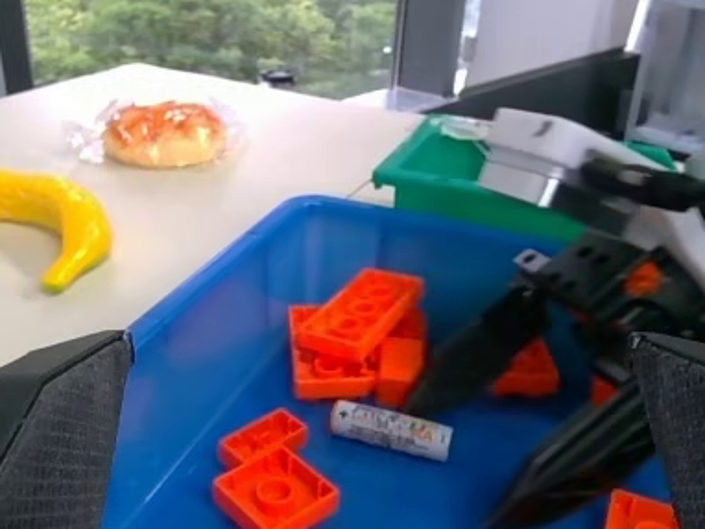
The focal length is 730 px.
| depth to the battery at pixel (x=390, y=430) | 276 millimeters |
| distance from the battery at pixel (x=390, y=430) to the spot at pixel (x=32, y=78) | 796 millimeters |
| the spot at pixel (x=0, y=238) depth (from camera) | 439 millimeters |
